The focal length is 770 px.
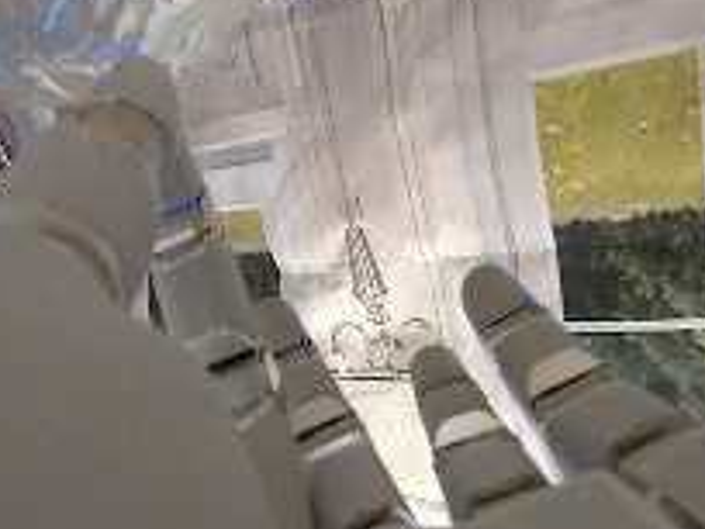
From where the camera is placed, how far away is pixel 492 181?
0.443 metres

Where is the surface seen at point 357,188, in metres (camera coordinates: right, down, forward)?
(0.000, -0.041, 0.483)

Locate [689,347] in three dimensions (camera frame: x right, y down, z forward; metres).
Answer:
(0.171, 0.042, 0.428)

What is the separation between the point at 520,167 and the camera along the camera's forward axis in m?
0.434

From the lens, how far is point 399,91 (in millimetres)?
451

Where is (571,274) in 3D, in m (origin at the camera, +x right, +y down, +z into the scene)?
(0.116, 0.007, 0.443)

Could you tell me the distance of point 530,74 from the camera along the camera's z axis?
1.374 ft

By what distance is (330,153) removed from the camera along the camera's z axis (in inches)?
19.09

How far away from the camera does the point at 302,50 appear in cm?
47.6

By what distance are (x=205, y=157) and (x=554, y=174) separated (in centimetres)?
24.0

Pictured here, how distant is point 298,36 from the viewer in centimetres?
47.6

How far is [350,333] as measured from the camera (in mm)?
528

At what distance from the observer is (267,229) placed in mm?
533
